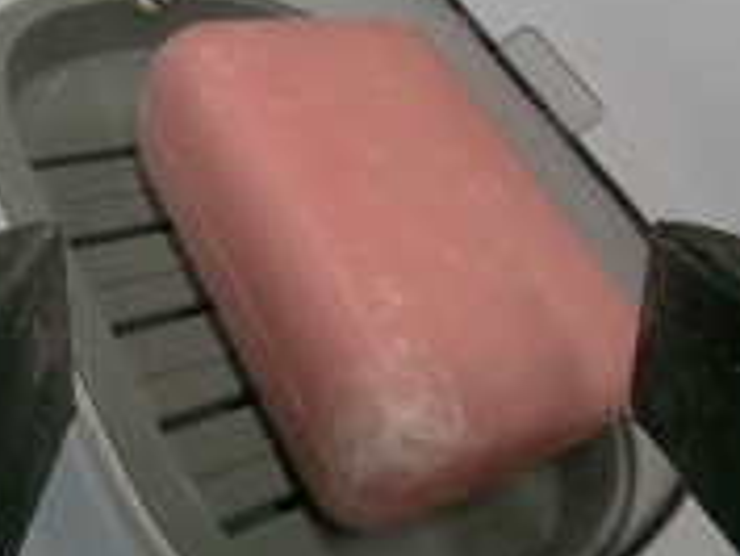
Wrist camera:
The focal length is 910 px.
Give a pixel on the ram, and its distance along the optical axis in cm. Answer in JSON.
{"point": null, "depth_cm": null}

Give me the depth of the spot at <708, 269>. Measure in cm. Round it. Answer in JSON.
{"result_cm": 9}

